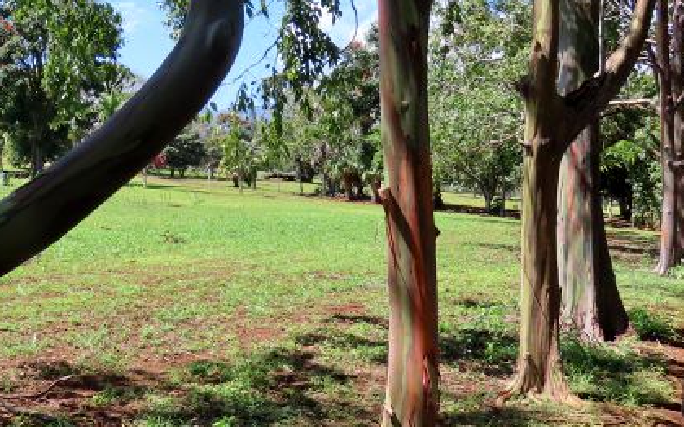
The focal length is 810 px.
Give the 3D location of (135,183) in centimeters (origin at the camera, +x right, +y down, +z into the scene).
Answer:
(-1349, -195, 5267)

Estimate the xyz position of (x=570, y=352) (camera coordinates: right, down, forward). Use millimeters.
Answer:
(2432, 1490, 8705)

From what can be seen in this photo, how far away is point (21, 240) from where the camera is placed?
1840 millimetres

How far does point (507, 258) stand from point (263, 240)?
20.1ft

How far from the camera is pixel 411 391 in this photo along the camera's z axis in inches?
162

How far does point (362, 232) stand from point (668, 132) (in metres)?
9.86

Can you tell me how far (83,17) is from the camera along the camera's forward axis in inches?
240

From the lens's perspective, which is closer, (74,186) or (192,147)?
(74,186)

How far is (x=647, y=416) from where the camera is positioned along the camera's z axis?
689 cm

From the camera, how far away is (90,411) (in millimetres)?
5894

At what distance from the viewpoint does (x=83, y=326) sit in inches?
351

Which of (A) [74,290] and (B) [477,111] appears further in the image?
(B) [477,111]

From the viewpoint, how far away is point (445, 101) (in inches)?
902

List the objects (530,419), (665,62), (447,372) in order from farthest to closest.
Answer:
(665,62), (447,372), (530,419)

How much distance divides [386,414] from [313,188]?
62188mm

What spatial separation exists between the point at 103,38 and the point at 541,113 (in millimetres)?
3401

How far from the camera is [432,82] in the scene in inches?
926

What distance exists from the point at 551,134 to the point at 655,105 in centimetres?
1316

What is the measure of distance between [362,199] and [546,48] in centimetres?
4656

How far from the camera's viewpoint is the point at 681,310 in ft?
43.0

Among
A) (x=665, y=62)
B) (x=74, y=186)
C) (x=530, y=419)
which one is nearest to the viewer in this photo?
(x=74, y=186)

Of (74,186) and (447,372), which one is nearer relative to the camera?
(74,186)

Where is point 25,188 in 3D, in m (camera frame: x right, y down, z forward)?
(-0.75, -0.06, 1.90)
